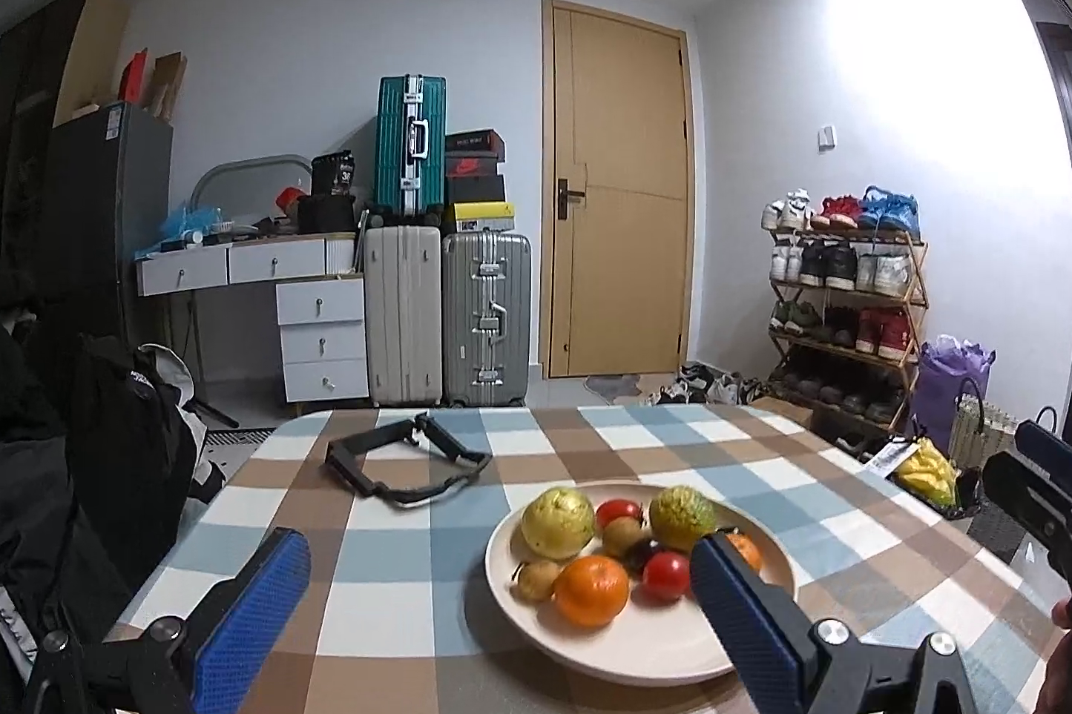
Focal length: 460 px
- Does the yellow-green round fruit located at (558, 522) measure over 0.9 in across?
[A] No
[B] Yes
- B
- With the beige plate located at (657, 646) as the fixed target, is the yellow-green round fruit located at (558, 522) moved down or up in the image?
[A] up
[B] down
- B
